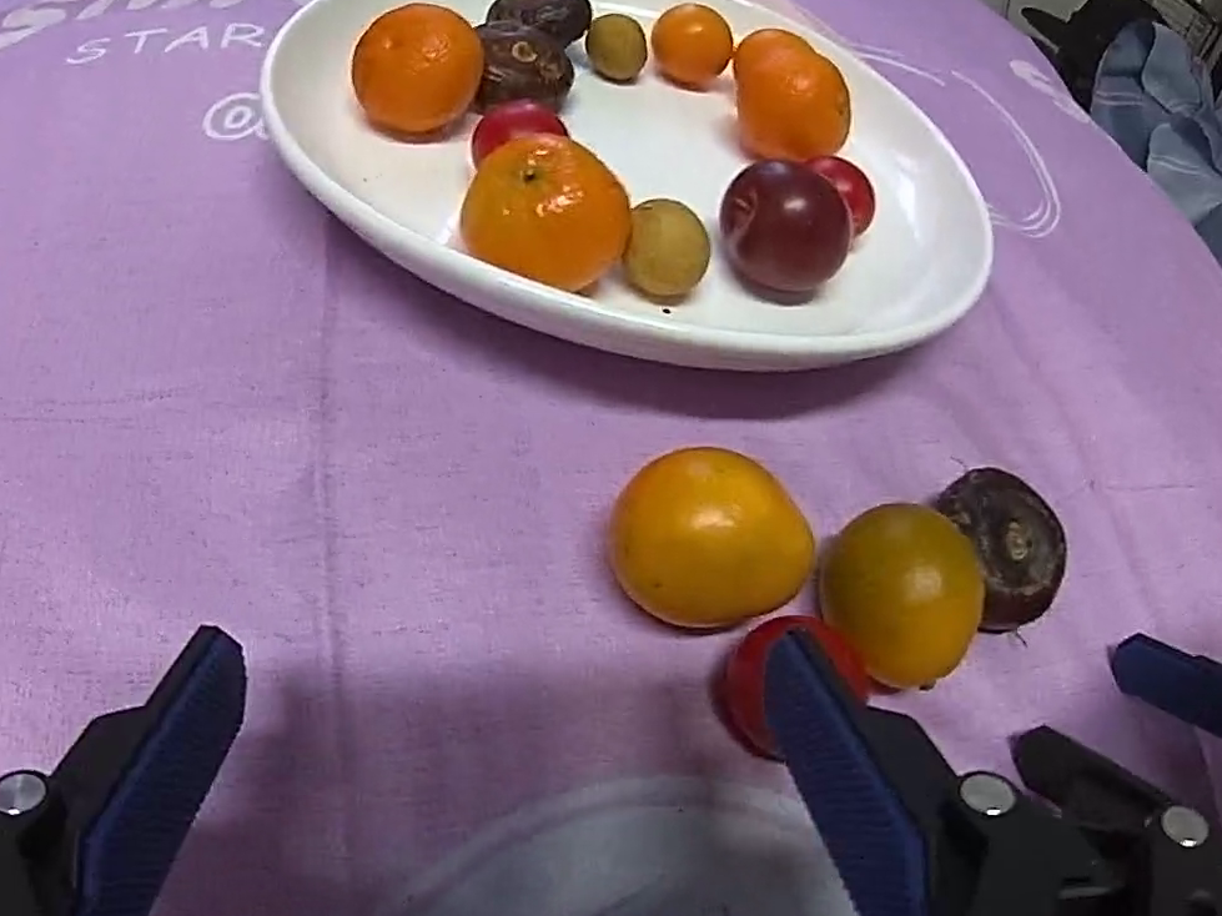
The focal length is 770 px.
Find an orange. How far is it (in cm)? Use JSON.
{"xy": [710, 543], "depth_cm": 13.8}
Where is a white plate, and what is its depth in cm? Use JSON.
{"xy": [919, 267], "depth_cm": 22.6}
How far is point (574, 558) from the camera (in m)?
0.17
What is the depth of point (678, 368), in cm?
20.4
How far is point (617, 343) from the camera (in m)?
0.17
